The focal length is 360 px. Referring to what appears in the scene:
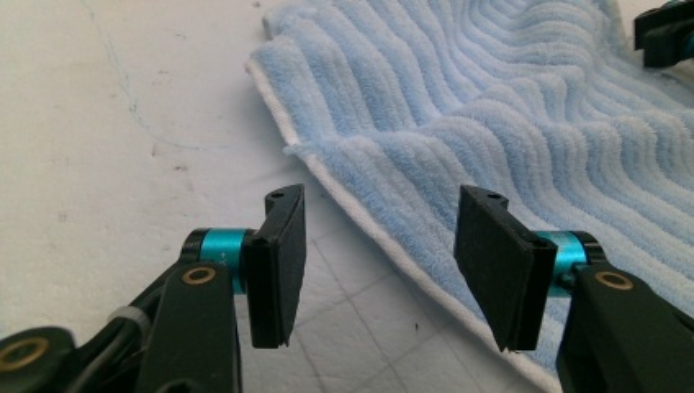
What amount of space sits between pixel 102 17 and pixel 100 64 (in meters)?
0.048

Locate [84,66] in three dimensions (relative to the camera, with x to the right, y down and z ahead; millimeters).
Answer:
(-128, -64, 172)

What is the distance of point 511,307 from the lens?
0.237 feet

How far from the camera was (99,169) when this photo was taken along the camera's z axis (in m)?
0.136

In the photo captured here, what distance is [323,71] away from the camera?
0.170 meters

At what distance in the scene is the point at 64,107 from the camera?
0.154 meters

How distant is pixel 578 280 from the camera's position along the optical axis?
0.216ft

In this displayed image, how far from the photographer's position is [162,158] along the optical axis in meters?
0.144

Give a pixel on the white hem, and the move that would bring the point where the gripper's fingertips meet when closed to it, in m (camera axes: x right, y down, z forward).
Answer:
(385,246), offset (0.003, 0.009, 0.001)

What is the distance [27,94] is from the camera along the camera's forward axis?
0.155 metres

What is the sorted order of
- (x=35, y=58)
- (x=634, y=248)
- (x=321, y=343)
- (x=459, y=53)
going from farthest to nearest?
1. (x=459, y=53)
2. (x=35, y=58)
3. (x=634, y=248)
4. (x=321, y=343)

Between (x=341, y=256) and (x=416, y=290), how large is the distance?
29 mm

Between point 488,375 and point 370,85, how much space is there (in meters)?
0.132

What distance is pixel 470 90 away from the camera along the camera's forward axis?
197 millimetres

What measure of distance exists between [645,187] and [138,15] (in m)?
0.285

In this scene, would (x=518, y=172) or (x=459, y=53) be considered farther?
(x=459, y=53)

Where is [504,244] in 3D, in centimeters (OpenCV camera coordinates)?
(3.4, 1.0, 7.7)

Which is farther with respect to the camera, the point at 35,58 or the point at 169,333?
the point at 35,58
